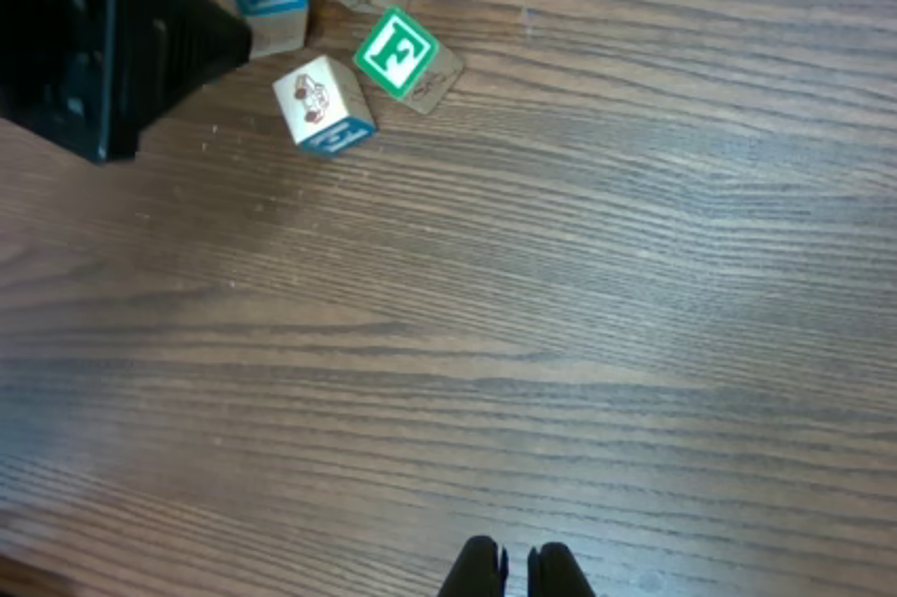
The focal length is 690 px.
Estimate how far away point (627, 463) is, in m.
0.31
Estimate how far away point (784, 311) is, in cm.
28.9
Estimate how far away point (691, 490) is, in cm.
30.2
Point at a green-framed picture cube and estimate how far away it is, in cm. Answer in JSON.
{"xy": [406, 62], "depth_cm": 29.2}
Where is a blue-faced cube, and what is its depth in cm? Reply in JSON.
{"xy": [321, 100], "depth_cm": 30.2}
